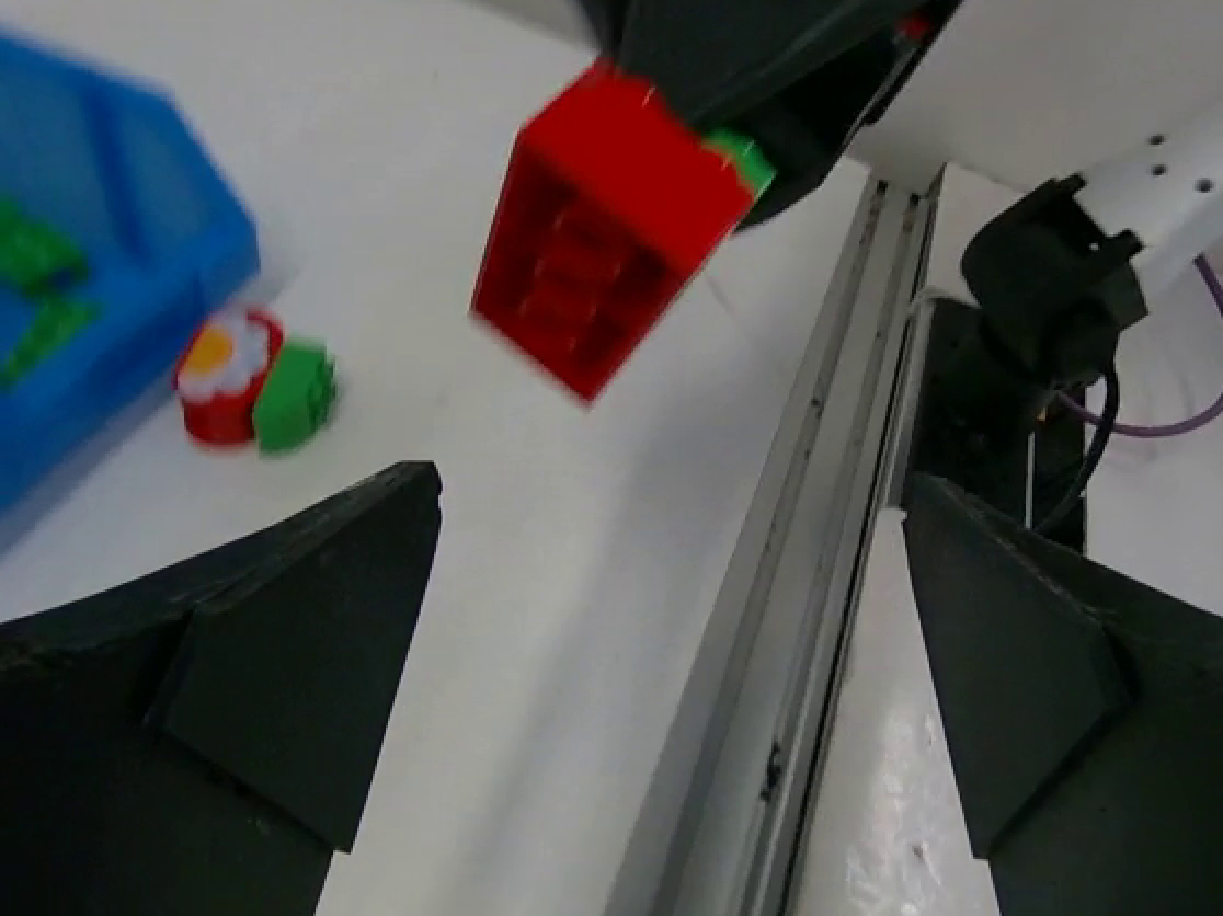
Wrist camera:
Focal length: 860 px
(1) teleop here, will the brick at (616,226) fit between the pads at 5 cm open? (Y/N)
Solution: Y
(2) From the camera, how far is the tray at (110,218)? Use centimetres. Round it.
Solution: 42
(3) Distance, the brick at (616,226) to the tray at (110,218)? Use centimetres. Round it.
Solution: 41
